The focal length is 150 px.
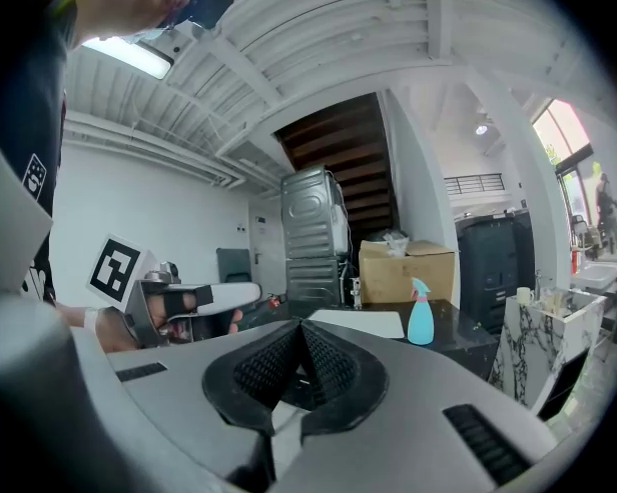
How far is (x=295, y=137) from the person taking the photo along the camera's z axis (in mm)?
1647

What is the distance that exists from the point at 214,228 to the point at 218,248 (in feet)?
1.386

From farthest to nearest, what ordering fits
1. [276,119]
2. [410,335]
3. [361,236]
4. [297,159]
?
1. [361,236]
2. [297,159]
3. [276,119]
4. [410,335]

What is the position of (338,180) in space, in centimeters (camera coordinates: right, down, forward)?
(43.5, -97.0, 208.8)

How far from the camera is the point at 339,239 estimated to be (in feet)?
4.091

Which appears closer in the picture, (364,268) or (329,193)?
(364,268)

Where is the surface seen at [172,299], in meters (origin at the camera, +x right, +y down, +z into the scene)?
(-0.123, 0.049, 0.106)

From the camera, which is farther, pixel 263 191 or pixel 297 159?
pixel 263 191

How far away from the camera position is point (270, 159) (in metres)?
2.260

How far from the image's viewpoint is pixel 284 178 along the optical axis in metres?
1.408

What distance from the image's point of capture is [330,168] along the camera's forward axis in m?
1.992

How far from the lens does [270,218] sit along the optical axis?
130.69 inches

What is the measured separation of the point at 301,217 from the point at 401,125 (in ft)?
4.501

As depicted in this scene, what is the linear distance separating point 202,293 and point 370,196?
2.639 metres

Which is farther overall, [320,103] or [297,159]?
[297,159]

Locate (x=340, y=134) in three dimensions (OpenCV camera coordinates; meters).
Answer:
(0.393, -1.390, 1.596)

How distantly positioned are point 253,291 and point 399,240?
965 millimetres

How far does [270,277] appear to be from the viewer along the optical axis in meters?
3.094

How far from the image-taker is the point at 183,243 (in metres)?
1.732

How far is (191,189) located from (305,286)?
2188 millimetres

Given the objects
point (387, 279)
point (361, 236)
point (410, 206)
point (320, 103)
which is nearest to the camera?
point (387, 279)

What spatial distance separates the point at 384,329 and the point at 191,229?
2.446m

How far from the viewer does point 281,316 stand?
0.777 meters
